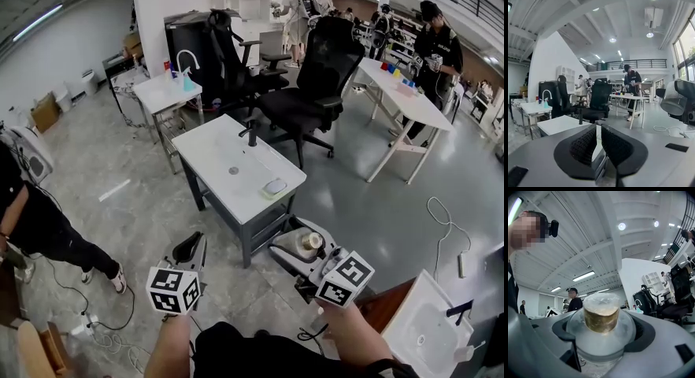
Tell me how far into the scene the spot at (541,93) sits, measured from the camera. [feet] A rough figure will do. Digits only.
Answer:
5
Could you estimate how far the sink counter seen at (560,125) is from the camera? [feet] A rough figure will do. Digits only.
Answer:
2
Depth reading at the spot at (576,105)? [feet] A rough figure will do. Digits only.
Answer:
6
